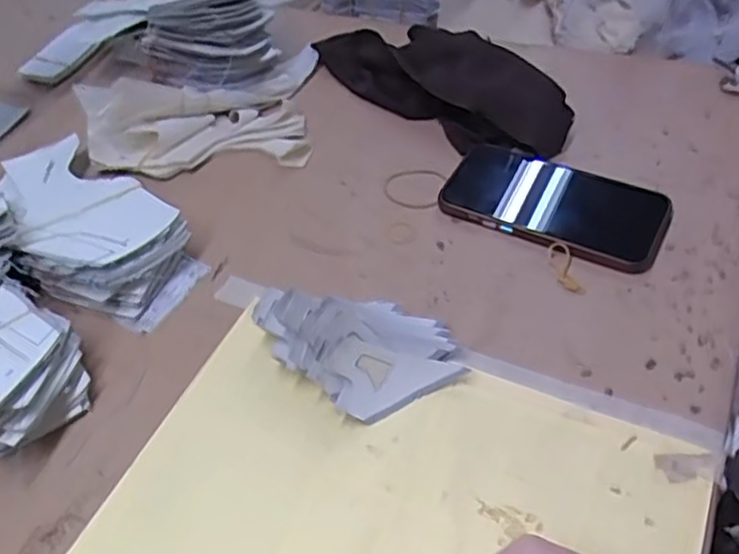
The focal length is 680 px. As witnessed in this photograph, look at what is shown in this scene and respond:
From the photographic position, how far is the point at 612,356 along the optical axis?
1.410 ft

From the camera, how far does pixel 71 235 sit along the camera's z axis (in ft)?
1.62

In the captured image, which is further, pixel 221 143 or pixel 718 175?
pixel 221 143

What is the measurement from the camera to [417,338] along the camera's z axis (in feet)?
1.42

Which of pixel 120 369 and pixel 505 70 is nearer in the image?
pixel 120 369

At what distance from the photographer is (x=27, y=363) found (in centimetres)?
41.7

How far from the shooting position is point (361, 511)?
1.263 ft

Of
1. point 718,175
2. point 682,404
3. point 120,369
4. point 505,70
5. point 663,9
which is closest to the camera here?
point 682,404

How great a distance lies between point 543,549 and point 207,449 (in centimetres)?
21.0

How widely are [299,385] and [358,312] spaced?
62mm

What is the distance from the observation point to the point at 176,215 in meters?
0.50

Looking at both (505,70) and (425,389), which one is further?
(505,70)

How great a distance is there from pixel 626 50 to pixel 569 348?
397 millimetres

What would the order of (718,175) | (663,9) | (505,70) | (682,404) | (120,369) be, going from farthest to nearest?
(663,9) > (505,70) > (718,175) > (120,369) > (682,404)

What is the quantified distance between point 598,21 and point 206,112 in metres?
0.41

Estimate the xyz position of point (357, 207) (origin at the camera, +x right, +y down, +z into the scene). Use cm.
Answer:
(-1.0, -5.5, 54.0)

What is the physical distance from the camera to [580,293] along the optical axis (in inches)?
18.40

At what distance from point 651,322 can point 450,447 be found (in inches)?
6.22

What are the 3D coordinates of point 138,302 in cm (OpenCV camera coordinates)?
(-16.6, 1.8, 48.8)

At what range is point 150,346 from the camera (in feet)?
1.53

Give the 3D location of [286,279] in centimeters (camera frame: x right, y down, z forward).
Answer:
(-6.2, 0.2, 50.4)

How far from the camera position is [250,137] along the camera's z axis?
1.967 feet

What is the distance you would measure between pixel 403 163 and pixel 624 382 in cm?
25.3
